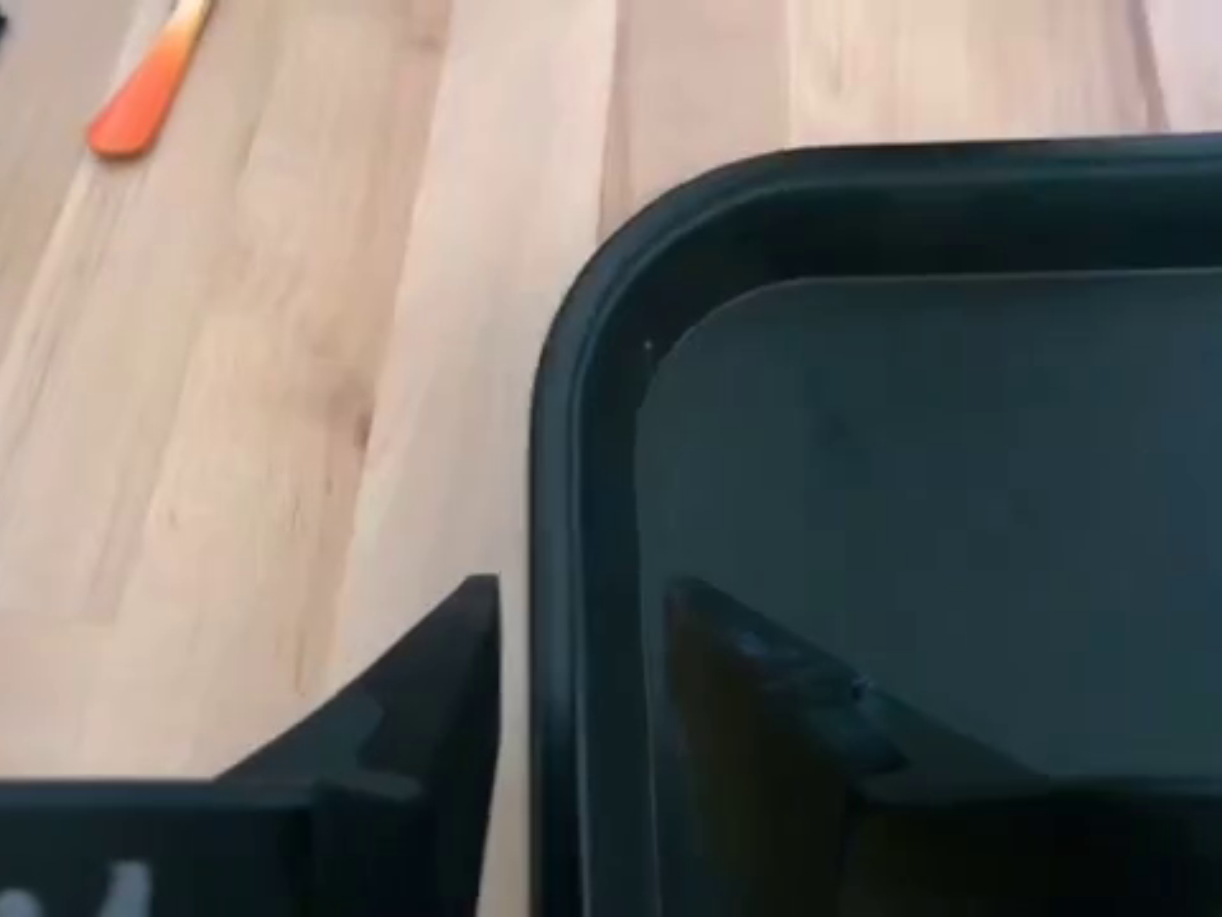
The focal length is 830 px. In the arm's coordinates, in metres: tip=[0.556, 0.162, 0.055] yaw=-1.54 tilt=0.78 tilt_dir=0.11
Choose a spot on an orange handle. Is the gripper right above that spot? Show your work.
Orange handle: at (126, 126)
Going straight down, the gripper lands at: (590, 661)
Gap right in the picture ≈ -0.121 m
Gap up in the picture ≈ 0.145 m
Picture right, in the arm's axes = (cos(yaw), sin(yaw)) = (cos(-1.54), sin(-1.54)) = (0.031, -1.000)
Picture up, in the arm's axes = (-sin(yaw), cos(yaw)) = (1.000, 0.031)
Move = gap right × picture right + gap up × picture up = -0.121 × (0.031, -1.000) + 0.145 × (1.000, 0.031) = (0.141, 0.125) m
Goal = tip + move = (0.556, 0.162) + (0.141, 0.125) = (0.697, 0.287) m
Length of the move = √(0.141² + 0.125²) = 0.188 m
Lined up (within 0.02 m)? 0.188 ≥ 0.02, so no
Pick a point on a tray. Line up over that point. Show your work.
Tray: at (935, 380)
Going straight down, the gripper lands at: (590, 661)
Gap right in the picture ≈ 0.072 m
Gap up in the picture ≈ 0.056 m
Picture right, in the arm's axes = (cos(yaw), sin(yaw)) = (cos(-1.54), sin(-1.54)) = (0.031, -1.000)
Picture up, in the arm's axes = (-sin(yaw), cos(yaw)) = (1.000, 0.031)
Move = gap right × picture right + gap up × picture up = 0.072 × (0.031, -1.000) + 0.056 × (1.000, 0.031) = (0.058, -0.070) m
Goal = tip + move = (0.556, 0.162) + (0.058, -0.070) = (0.614, 0.092) m
Length of the move = √(0.058² + (-0.070)²) = 0.091 m
Already lined up (within 0.02 m)? 0.091 ≥ 0.02, so no
